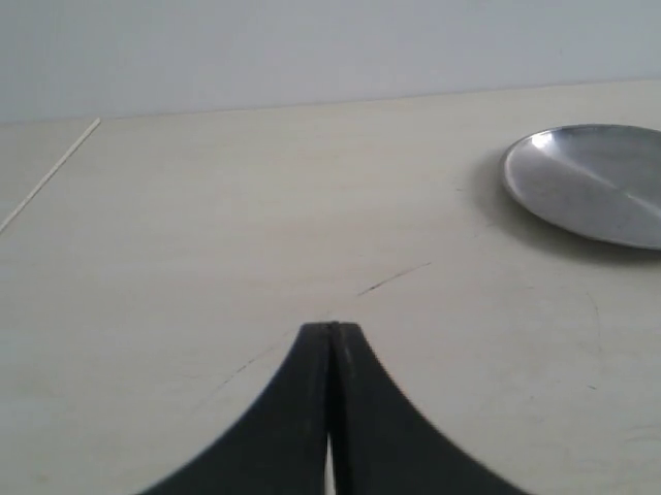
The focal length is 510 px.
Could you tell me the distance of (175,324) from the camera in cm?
37.0

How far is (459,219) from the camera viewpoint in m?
0.439

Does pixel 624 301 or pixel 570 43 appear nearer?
pixel 624 301

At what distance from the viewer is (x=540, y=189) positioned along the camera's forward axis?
1.507ft

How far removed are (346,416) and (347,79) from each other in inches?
24.42

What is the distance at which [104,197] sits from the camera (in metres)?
0.528

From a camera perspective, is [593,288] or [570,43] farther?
[570,43]

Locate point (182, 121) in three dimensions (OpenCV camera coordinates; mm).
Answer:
(-193, -137, 674)

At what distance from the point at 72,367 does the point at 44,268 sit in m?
0.130

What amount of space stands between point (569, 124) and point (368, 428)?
572mm

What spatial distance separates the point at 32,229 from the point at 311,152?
11.34 inches

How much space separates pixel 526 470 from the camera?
259mm

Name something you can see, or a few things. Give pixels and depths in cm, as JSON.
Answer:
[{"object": "plate", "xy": [594, 186], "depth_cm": 45.6}, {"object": "thin dark scratch", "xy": [391, 277], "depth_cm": 38.7}]

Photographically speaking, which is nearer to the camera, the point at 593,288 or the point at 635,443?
the point at 635,443

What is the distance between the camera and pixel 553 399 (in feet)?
0.952

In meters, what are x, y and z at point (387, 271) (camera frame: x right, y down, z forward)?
(0.046, 0.037, 0.393)

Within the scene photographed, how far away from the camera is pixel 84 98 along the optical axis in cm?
68.2

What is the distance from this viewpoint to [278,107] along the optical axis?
26.89 inches
